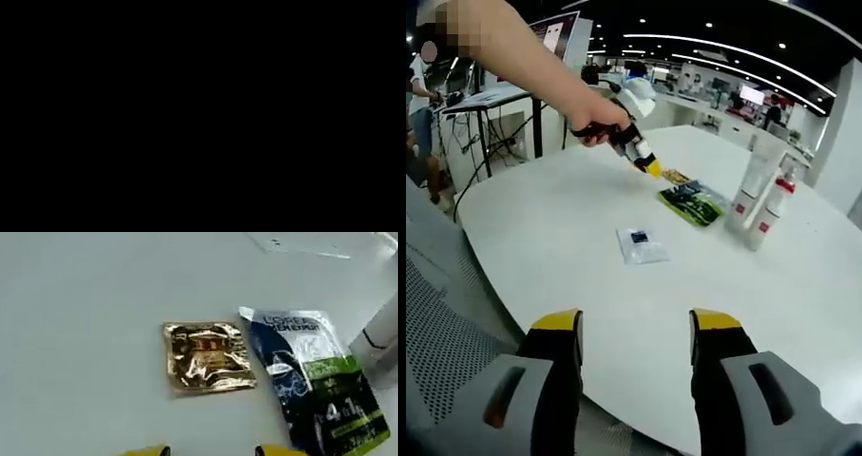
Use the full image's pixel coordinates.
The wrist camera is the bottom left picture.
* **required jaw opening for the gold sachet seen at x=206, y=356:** 6.1 cm
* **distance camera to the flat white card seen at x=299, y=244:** 36.6 cm
